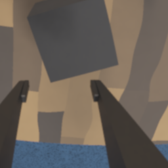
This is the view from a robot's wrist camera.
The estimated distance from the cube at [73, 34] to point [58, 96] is 10.7 centimetres.
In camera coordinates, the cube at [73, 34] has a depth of 15.5 centimetres.
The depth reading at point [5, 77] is 22.8 centimetres.
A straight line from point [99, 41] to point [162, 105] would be 15.3 centimetres long.
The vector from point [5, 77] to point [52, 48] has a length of 9.4 centimetres.
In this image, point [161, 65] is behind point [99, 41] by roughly 8.0 centimetres.
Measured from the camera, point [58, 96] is 24.7 centimetres away.
